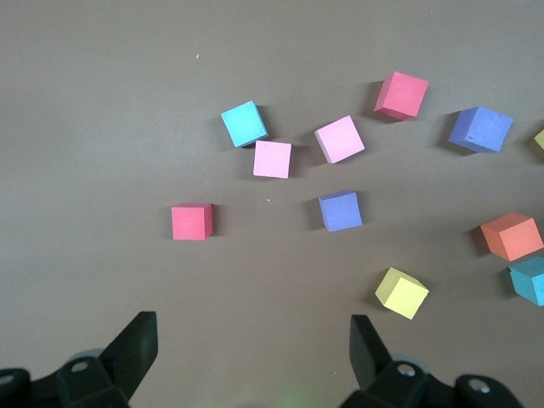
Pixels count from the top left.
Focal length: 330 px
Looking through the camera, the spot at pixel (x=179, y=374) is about 70.2 cm away.
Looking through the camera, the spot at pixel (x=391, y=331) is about 66.8 cm away.
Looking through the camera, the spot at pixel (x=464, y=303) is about 65.3 cm away.
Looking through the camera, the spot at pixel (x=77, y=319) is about 69.0 cm away.
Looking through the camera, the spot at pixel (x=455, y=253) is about 63.9 cm away.
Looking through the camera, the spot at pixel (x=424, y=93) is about 53.9 cm away.
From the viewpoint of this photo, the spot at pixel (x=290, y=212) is 63.8 cm away.
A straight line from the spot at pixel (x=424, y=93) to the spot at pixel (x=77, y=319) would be 80.2 cm long.
